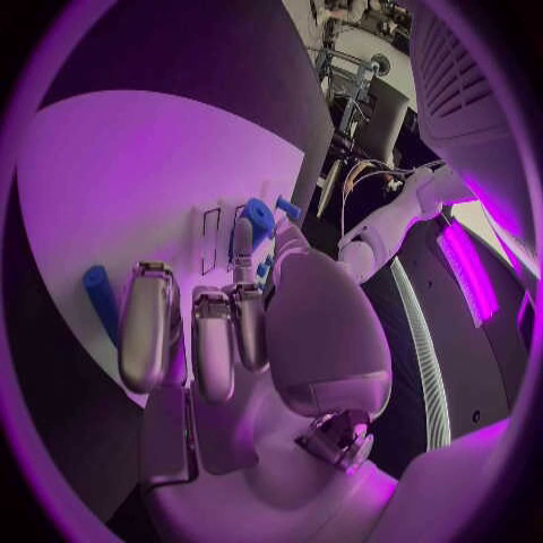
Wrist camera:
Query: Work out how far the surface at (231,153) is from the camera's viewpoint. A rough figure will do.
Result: 12 cm.
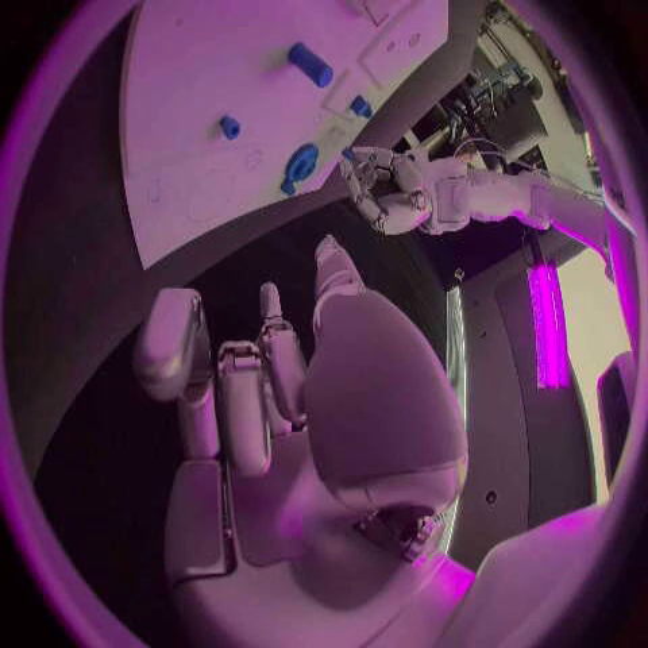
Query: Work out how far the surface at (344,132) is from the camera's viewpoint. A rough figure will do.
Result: 26 cm.
